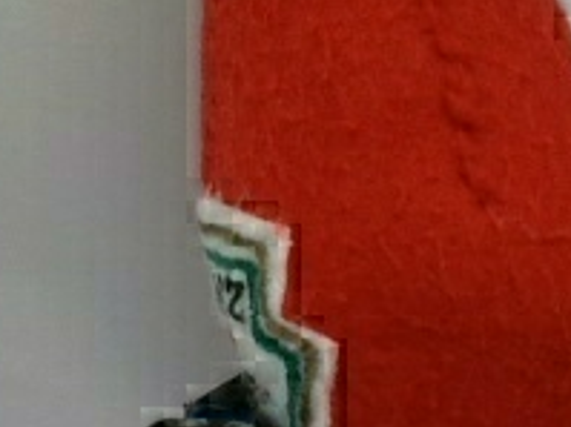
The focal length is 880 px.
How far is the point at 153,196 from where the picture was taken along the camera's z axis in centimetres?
20.6

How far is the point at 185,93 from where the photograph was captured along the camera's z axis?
205 mm

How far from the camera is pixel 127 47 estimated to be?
0.668 ft

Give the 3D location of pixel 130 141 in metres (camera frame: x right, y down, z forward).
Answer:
(-0.036, -0.017, 0.205)

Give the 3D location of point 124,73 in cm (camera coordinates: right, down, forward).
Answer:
(-3.7, -3.2, 20.4)

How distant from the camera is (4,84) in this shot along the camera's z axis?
20.2cm

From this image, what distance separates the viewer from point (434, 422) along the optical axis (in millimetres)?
119

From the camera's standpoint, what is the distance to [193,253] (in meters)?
0.21

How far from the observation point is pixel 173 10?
8.03 inches

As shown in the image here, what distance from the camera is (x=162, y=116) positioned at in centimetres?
20.5

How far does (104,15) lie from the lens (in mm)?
203
